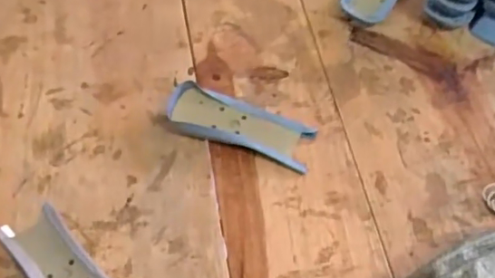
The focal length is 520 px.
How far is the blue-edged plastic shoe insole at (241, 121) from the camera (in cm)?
44.2
